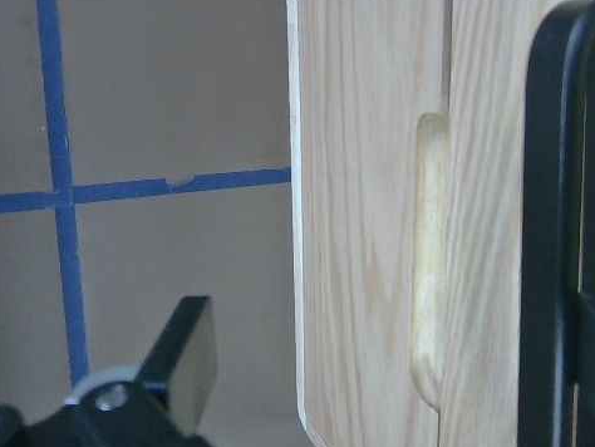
**Is the point near 552,249 leftward or rightward of the gripper? Format: JSON**
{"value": "right"}

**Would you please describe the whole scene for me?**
A pale wooden piece with a rounded slot cut into it stands over a grey-brown surface marked with crossing lines of blue tape. A dark, smooth object runs along the right edge of the view. Part of a dark gripper, slightly blurred, shows in the lower left corner.

**At what distance from the camera does the point near 552,249 appear? (in mm) Format: JSON**
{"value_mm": 133}

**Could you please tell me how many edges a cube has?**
Twelve edges

**on the wrist cam picture how far up or down is the point near 552,249 from where the fingers aim
(in mm) Format: JSON Use signs: + is up.**
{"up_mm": 26}

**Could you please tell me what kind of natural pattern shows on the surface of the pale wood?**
Wood grain lines

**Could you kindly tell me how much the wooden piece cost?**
The photo can't tell me that.

